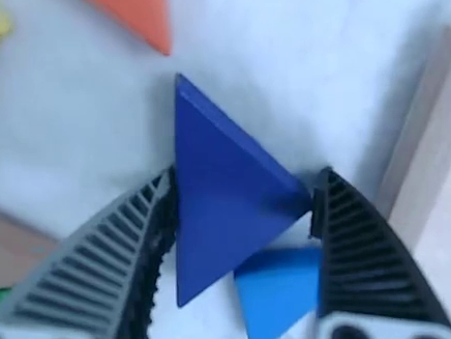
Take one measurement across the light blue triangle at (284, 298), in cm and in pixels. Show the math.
Actual span ≈ 2.3 cm
Edges: (273, 249), (291, 327)
Span in the image = sqrt((291 - 273)^2 + (327 - 249)^2) = 80 px
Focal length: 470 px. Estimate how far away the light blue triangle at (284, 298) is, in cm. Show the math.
Depth = focal length * actual span / span in the image = 470 * 2.3 / 80 = 13.5 cm
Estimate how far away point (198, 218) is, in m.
0.110
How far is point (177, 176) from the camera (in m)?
0.106
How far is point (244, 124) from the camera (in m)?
0.110
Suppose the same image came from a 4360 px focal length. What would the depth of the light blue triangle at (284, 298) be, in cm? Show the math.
Depth = focal length * actual span / span in the image = 4360 * 2.3 / 80 = 125.3 cm
